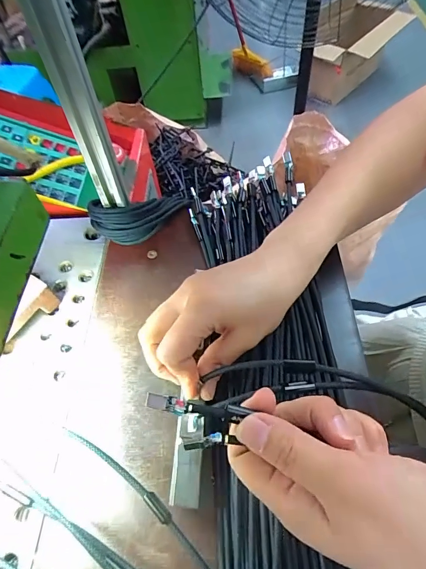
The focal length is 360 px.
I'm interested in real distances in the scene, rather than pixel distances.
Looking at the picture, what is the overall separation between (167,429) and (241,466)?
96 millimetres

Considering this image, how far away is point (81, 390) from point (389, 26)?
223.4 cm

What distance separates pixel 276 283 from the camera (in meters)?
0.238

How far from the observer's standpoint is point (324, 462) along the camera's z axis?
15.0cm

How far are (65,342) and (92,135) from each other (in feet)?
0.567

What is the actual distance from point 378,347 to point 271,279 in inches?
8.90

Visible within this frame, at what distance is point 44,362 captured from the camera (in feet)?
0.981

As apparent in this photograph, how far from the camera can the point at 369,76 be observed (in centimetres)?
217.9

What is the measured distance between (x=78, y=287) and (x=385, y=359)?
32.7 centimetres

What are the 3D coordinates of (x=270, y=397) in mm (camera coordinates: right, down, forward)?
(29, 58, 183)

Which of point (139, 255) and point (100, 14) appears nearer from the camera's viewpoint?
point (139, 255)

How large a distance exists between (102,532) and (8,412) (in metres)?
0.117

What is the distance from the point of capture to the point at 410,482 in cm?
14.6

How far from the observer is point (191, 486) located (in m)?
0.225

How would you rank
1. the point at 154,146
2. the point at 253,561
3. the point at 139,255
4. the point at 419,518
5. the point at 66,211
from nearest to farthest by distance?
the point at 419,518 → the point at 253,561 → the point at 139,255 → the point at 66,211 → the point at 154,146

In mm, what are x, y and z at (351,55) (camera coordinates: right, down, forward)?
(710, -1173, 1826)

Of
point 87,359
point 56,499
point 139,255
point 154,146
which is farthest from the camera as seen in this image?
point 154,146

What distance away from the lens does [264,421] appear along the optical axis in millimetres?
172

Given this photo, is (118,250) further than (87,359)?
Yes

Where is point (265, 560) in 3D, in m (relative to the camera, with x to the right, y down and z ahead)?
(0.030, 0.160, 0.207)

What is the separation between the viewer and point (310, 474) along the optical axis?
0.151 m

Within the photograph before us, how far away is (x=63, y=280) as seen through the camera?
344mm
